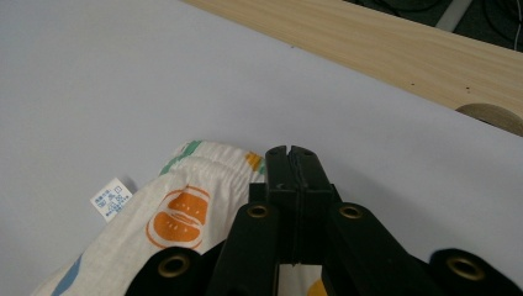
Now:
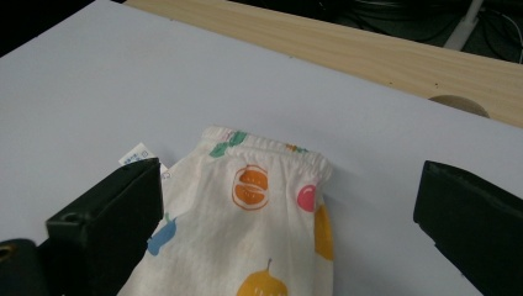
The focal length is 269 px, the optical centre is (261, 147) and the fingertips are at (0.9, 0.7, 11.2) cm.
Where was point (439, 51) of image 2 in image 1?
[465, 41]
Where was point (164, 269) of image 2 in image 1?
out of view
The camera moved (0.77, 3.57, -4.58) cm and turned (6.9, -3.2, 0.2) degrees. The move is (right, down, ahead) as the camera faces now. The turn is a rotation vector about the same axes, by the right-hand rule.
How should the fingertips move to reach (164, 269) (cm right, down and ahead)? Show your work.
In image 1: out of view, so can't triangulate
Depth by eye ≈ 15.1 cm
Right of the camera = (x − centre x) × depth / focal length = (164 − 261) × 15.1 / 269 = -5.4 cm
Down from the camera = (y − centre y) × depth / focal length = (269 − 147) × 15.1 / 269 = 6.8 cm
From the fingertips = (right, down, depth) − fingertips = (-5.4, 6.8, 15.1) − (0.9, 0.7, 11.2) = (-6.3, 6.1, 3.9) cm
Between the fingers? no
